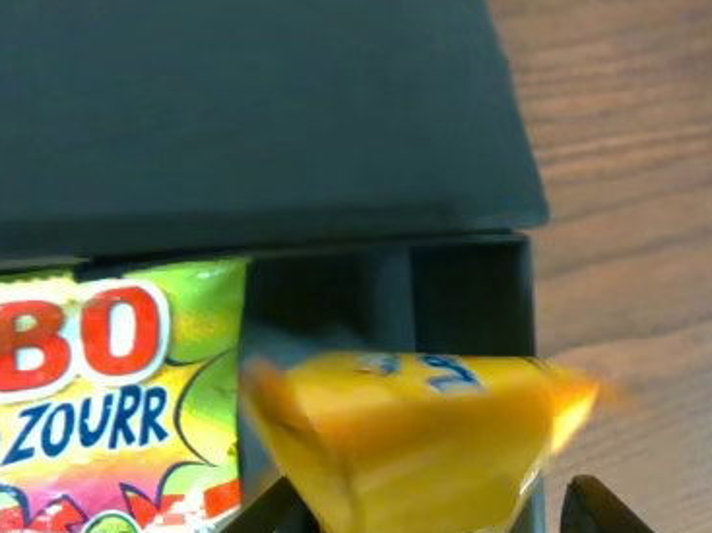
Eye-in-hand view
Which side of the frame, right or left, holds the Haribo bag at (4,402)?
left
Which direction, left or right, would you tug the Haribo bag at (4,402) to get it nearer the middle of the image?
right
